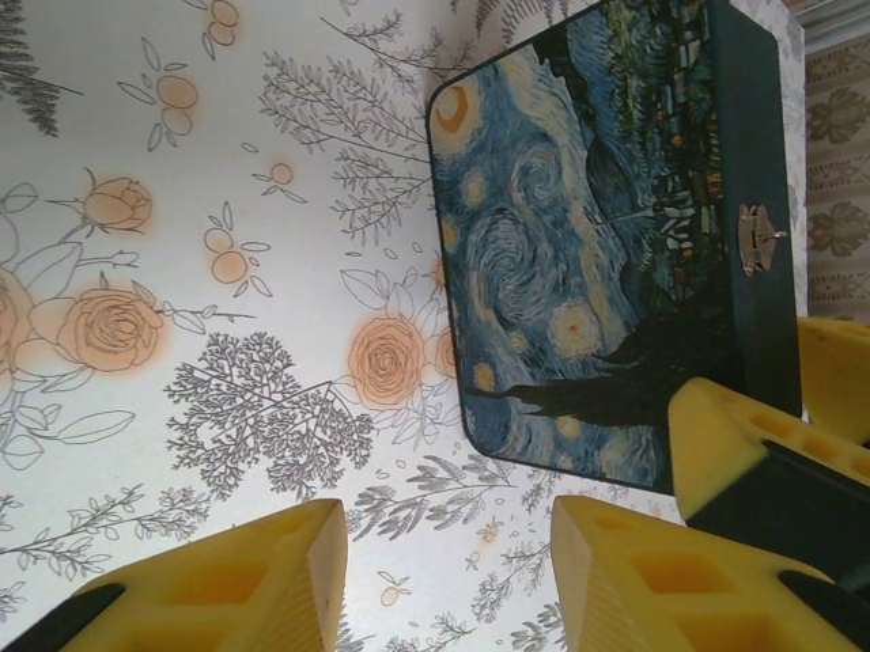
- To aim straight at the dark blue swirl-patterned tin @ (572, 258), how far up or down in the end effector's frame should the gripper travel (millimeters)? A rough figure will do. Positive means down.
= -8
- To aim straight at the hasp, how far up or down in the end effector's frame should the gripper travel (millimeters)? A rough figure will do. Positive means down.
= -24
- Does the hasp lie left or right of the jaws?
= right
